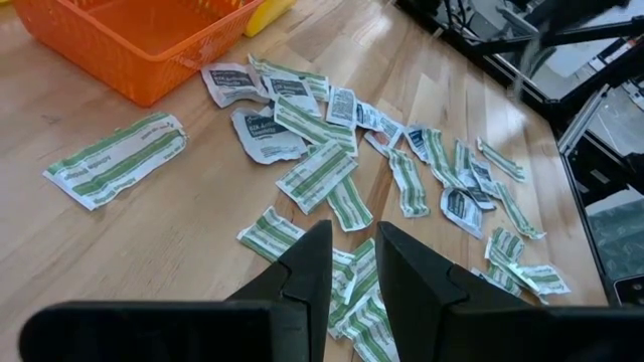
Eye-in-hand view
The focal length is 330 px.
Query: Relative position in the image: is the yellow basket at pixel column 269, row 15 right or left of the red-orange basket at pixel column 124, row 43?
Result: right
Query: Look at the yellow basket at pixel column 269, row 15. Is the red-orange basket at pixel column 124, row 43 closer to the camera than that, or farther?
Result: closer
